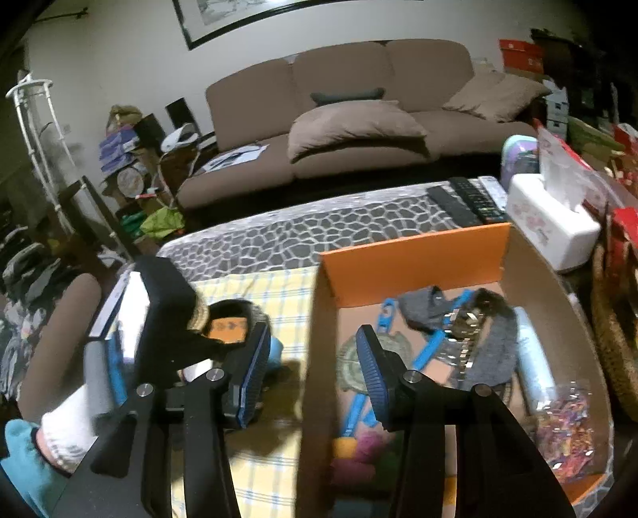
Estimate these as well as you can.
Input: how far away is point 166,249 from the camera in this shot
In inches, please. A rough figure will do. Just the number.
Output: 23
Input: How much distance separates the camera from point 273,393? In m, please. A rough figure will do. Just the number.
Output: 0.26
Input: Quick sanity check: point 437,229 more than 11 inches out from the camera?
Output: yep
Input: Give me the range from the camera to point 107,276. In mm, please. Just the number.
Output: 785
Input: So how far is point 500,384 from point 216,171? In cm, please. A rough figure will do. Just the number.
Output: 118
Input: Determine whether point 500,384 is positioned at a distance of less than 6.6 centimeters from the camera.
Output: nope
